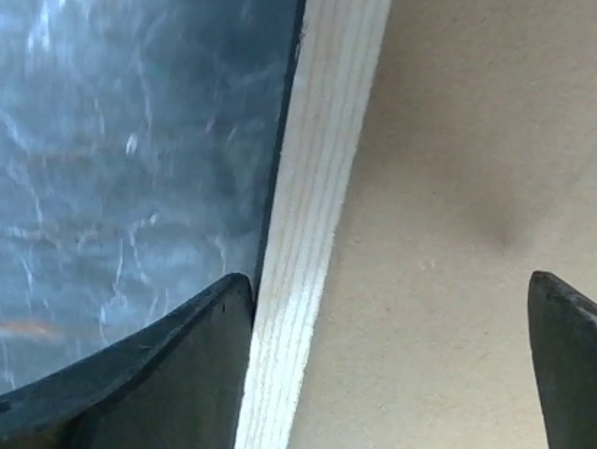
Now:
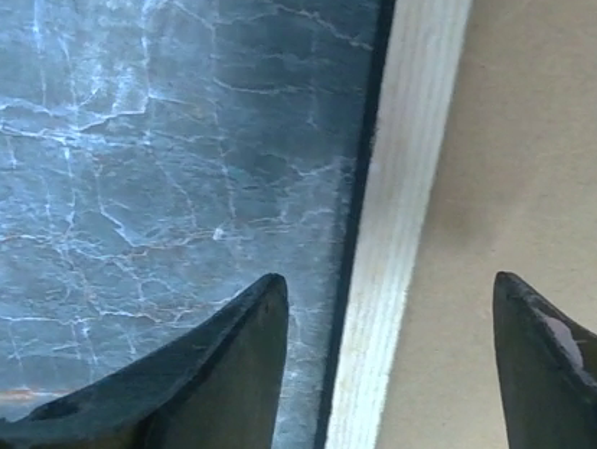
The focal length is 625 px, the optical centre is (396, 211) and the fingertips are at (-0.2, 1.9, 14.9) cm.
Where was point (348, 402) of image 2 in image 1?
[267, 354]
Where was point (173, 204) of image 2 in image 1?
[78, 104]
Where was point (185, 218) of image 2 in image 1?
[92, 122]
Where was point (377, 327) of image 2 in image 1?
[301, 271]
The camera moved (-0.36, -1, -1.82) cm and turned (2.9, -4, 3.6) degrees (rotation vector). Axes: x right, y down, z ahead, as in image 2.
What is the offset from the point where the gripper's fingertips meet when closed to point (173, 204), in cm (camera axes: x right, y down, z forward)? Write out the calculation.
Match in image 1: (78, 104)
Lens distortion: small
Without the rotation = (78, 104) rotated by (-2.9, 4, -3.6) degrees = (128, 157)
Shift in y = 157 - 204 = -47 px
Pixels from centre = 157 - 211 = -54 px
Depth = (focal length × move down - pixels from centre × move ahead) / shift = (625 × (-1) - (-54) × (-1.82)) / (-47) = (-625 - 98.28) / (-47) = -723.28 / (-47) = 15.4 cm
Right of the camera = (x - centre x) × depth / focal length = (173 - 396) × 15.4 / 625 = -5.5 cm
Down from the camera = (y - centre y) × depth / focal length = (204 - 211) × 15.4 / 625 = -0.2 cm
Offset = (right, down, depth) - fingertips = (-5.5, -0.2, 15.4) - (-0.2, 1.9, 14.9) = (-5.3, -2.1, 0.5) cm
Between the fingers? no
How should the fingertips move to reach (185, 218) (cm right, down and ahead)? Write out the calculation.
Match in image 1: (92, 122)
Lens distortion: small
Without the rotation = (92, 122) rotated by (-2.9, 4, -3.6) degrees = (142, 173)
Shift in y = 173 - 218 = -45 px
Pixels from centre = 173 - 211 = -38 px
Depth = (focal length × move down - pixels from centre × move ahead) / shift = (625 × (-1) - (-38) × (-1.82)) / (-45) = (-625 - 69.16) / (-45) = -694.16 / (-45) = 15.4 cm
Right of the camera = (x - centre x) × depth / focal length = (185 - 396) × 15.4 / 625 = -5.2 cm
Down from the camera = (y - centre y) × depth / focal length = (218 - 211) × 15.4 / 625 = 0.2 cm
Offset = (right, down, depth) - fingertips = (-5.2, 0.2, 15.4) - (-0.2, 1.9, 14.9) = (-5.0, -1.7, 0.5) cm
Between the fingers? no
